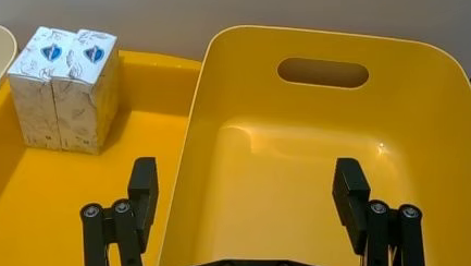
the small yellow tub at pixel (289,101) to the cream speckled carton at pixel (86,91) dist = 7.4 inches
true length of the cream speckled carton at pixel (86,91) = 4.4 inches
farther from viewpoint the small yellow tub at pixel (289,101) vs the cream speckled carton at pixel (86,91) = the small yellow tub
